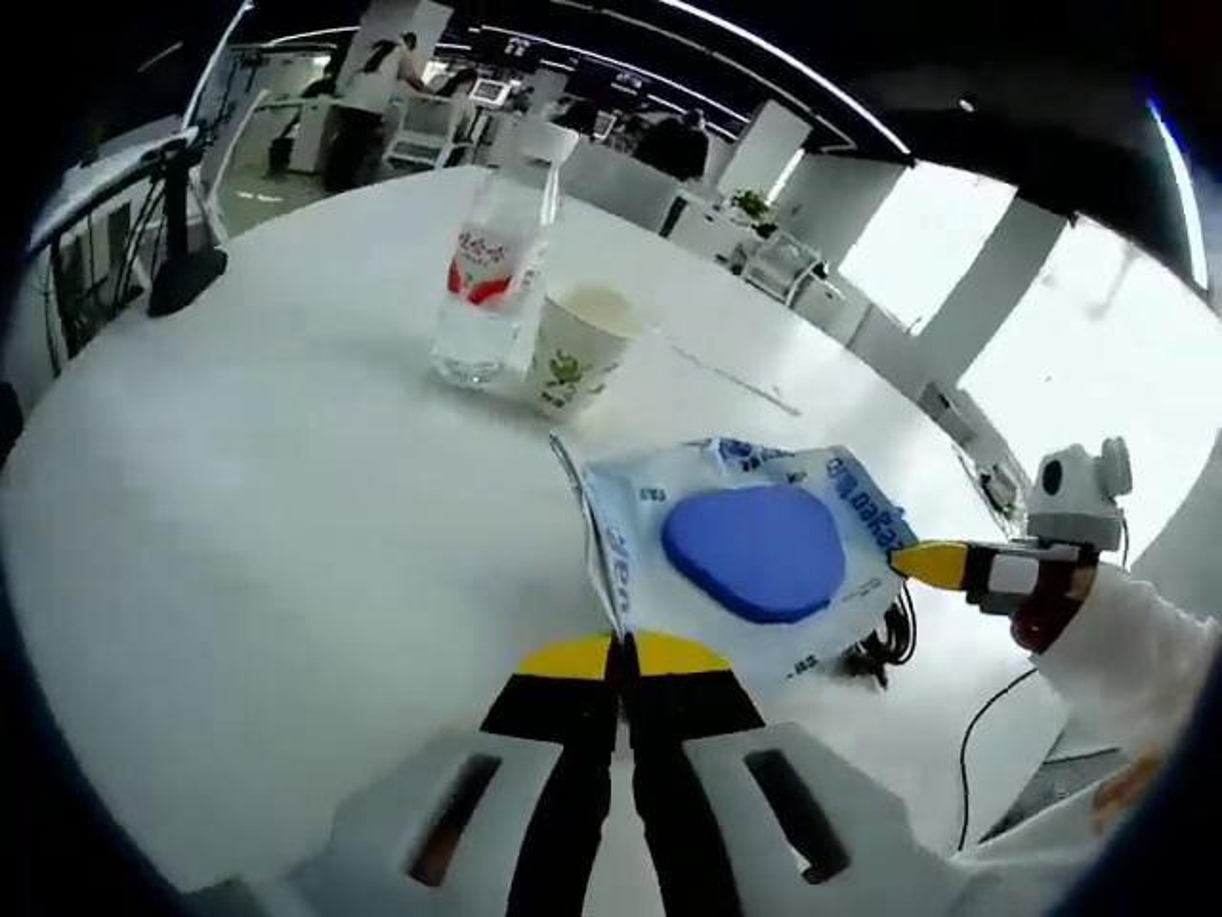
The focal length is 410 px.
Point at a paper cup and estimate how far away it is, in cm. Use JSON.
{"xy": [579, 373], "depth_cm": 24.6}
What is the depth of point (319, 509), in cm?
16.0
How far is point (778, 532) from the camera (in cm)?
18.2
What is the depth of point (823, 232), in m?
3.990
